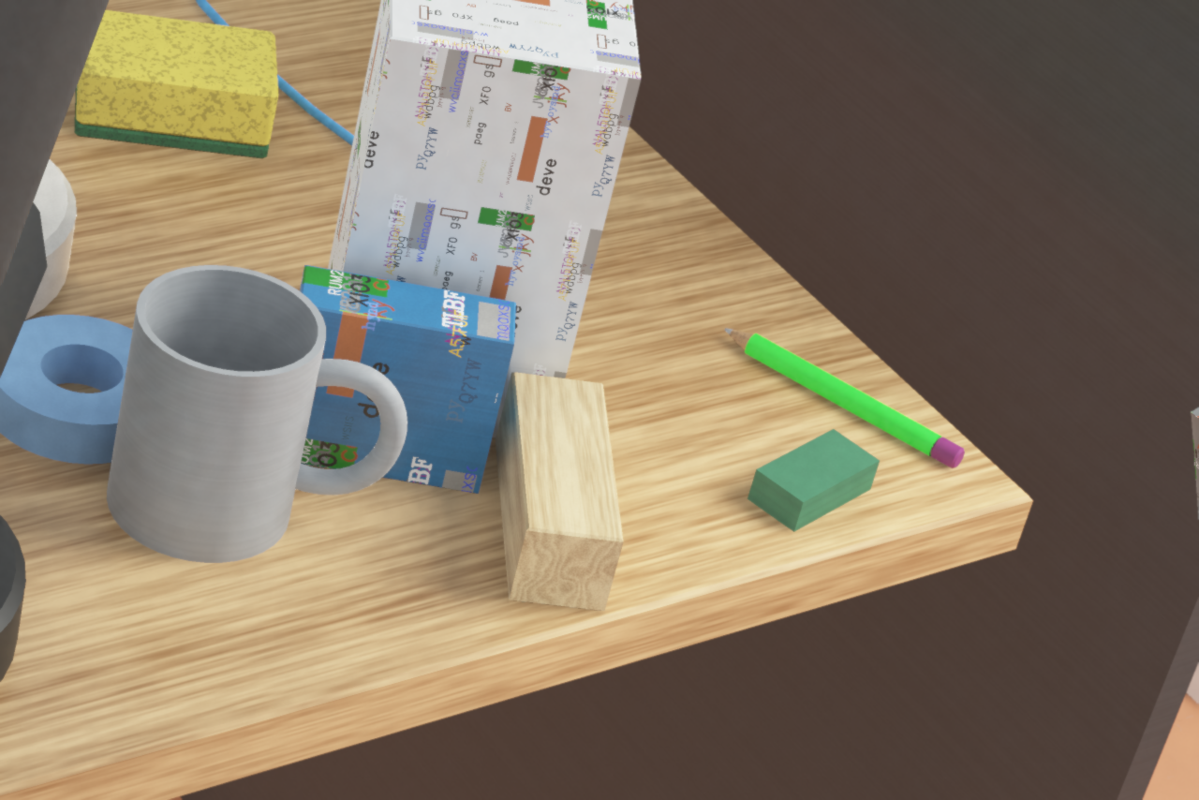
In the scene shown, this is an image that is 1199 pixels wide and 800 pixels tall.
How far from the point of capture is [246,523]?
4.132ft

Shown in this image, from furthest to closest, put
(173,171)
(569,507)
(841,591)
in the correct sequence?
(173,171) > (841,591) > (569,507)

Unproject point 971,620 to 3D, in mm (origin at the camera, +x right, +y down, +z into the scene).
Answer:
(182, 108, 1656)

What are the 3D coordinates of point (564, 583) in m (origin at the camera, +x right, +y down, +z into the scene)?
(-0.013, 0.069, 1.280)

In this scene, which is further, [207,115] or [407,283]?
[207,115]

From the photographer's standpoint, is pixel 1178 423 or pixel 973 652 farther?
pixel 973 652

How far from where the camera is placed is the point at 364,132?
130.7cm

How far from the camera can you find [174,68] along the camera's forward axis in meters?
1.478

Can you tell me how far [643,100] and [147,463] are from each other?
60.5 centimetres

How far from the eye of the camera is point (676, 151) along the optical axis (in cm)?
177.6

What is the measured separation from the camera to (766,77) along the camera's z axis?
5.589ft

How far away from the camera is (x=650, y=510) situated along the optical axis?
135.0 centimetres

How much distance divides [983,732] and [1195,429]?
542 millimetres

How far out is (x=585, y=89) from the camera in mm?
1272

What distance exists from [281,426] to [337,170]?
28.8 centimetres

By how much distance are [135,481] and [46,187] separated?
18.0 centimetres

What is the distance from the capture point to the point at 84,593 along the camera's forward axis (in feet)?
4.053
